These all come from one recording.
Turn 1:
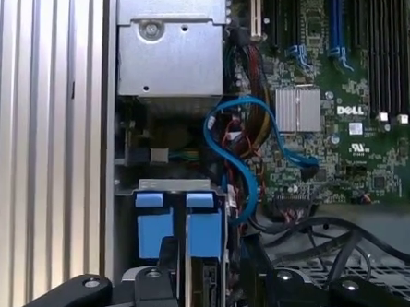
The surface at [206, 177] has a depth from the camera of 31.2 cm.
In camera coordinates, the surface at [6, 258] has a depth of 35.2 cm.
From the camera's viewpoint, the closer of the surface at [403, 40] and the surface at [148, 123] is the surface at [148, 123].
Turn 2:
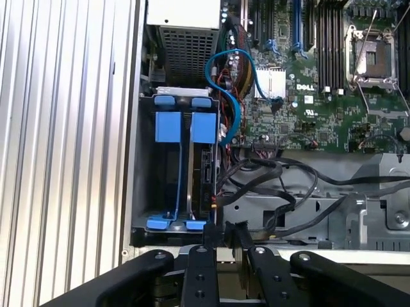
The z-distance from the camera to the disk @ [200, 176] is 21.8 cm.
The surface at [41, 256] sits 33.3 cm from the camera.
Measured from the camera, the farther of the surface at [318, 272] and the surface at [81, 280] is the surface at [81, 280].
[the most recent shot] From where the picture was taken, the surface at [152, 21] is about 21.1 cm away.
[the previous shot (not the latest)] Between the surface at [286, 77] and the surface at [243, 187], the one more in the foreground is the surface at [243, 187].
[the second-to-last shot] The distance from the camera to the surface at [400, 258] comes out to 35.4 cm.
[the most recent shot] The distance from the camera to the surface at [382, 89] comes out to 37.3 cm.
